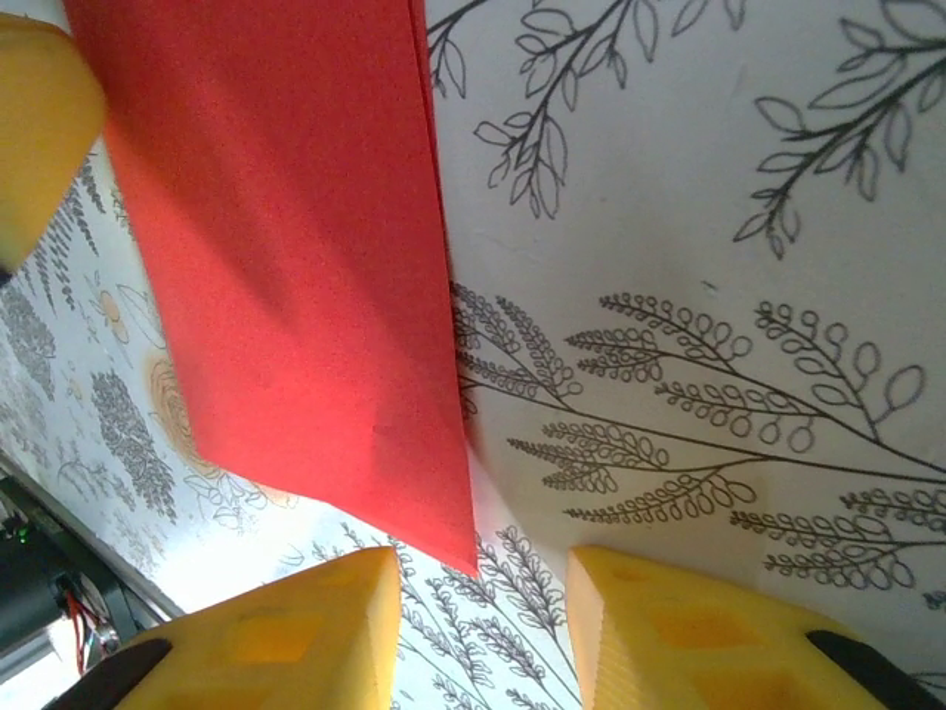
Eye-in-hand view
If we only count the gripper's forward direction, how far is the red paper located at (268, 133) from the fingertips (meters)? Digits only. -> 0.037
camera view, up or down, to get the fingers pointed at the red paper -> up
